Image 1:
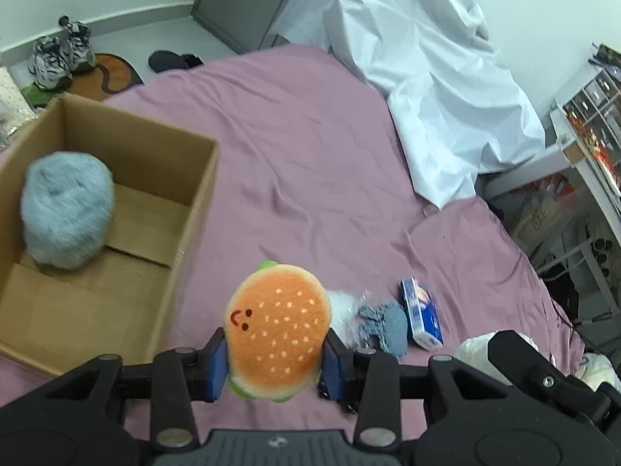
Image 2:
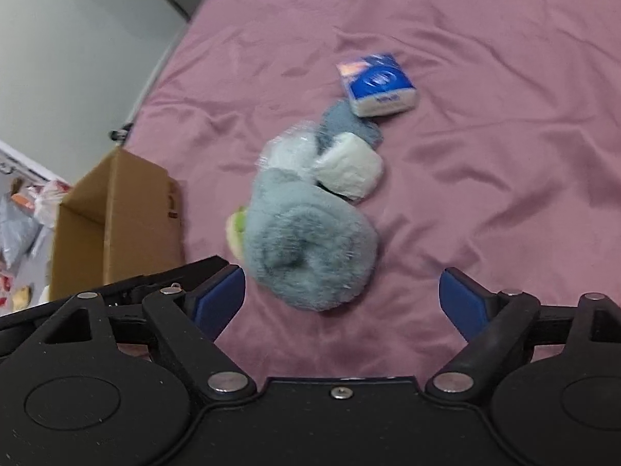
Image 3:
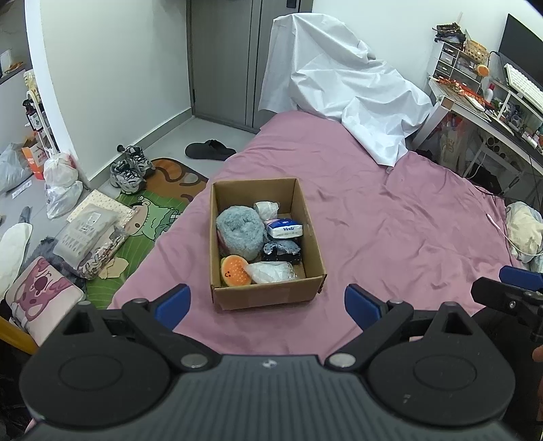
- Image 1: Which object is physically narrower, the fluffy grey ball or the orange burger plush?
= orange burger plush
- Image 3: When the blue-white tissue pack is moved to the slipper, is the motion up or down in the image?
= up
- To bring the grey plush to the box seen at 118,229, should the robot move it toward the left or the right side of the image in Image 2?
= left
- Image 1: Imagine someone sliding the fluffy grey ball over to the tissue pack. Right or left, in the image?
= right
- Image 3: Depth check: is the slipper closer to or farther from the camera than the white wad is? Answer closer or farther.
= farther
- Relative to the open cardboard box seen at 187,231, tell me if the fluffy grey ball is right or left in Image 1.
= left
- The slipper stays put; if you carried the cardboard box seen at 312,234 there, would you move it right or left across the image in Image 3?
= left
